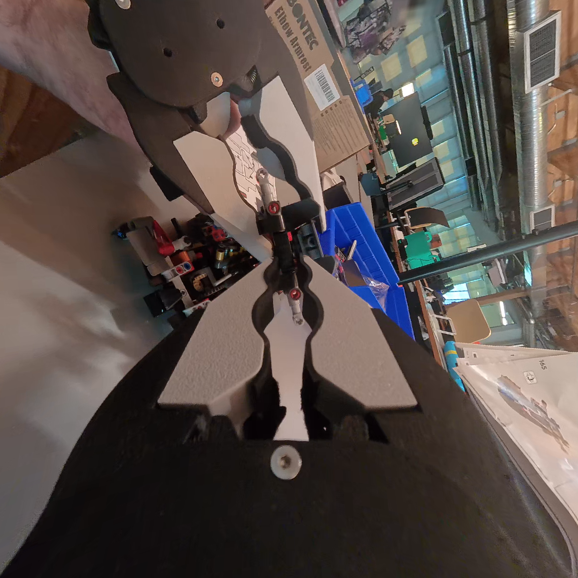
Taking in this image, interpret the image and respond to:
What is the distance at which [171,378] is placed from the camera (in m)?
0.07

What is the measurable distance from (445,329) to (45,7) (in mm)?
2369

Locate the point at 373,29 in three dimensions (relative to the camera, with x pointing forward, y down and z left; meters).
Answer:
(4.463, -4.594, -1.493)

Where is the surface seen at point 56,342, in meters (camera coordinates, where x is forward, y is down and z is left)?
(0.145, 0.029, 0.129)

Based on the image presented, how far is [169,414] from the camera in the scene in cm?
6.2

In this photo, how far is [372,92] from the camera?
4823 mm

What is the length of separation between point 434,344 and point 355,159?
4.318 feet

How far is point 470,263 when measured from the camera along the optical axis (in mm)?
939

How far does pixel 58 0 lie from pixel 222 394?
225 millimetres

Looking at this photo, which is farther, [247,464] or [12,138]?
[12,138]

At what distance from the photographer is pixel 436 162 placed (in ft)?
4.84

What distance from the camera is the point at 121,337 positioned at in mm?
174

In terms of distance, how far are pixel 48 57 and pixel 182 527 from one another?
9.11 inches

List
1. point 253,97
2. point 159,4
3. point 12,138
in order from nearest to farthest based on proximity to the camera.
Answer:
point 159,4 < point 253,97 < point 12,138

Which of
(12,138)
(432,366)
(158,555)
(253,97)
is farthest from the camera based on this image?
(12,138)

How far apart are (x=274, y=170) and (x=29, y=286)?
0.17 m

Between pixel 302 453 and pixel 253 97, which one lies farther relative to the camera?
pixel 253 97

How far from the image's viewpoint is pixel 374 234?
53.1 cm

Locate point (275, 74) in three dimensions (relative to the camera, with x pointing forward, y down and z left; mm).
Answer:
(143, -122, 8)

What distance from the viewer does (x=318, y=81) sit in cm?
43.3

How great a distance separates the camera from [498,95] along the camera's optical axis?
4.67m

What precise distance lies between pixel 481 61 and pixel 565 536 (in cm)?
704.8

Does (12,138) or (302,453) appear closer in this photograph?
(302,453)
